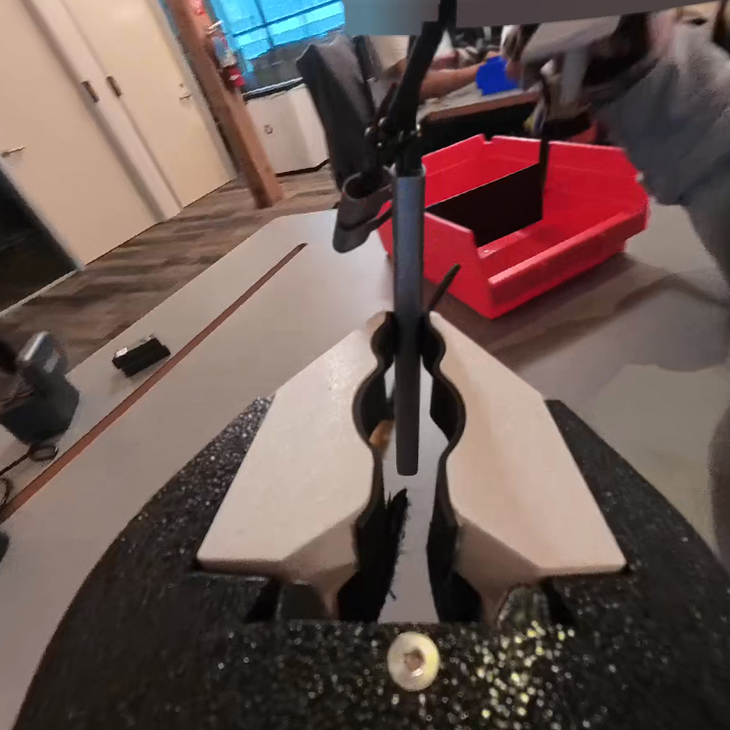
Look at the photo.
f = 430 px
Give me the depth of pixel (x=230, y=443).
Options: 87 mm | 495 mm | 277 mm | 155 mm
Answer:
87 mm
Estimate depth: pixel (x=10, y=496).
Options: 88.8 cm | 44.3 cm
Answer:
44.3 cm
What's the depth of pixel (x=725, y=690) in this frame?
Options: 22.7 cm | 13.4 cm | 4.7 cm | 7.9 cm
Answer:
4.7 cm
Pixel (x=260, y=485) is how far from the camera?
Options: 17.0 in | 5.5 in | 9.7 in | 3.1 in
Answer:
3.1 in
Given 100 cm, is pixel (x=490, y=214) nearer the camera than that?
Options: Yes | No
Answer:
Yes
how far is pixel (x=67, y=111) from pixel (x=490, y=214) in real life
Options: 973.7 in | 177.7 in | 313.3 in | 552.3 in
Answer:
177.7 in
